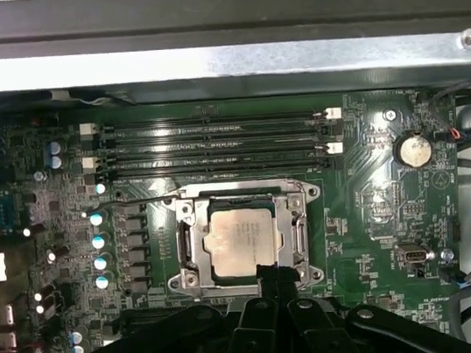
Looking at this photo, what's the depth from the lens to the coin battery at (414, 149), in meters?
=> 0.221 m or so.
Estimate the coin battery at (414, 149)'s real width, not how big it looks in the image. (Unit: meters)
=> It's about 0.024 m across.
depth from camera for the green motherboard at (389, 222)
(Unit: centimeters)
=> Its depth is about 23.0 cm.
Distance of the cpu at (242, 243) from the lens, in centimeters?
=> It's 22.2 cm away.
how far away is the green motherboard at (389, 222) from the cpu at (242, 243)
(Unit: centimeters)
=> About 9.9 cm, straight-line.
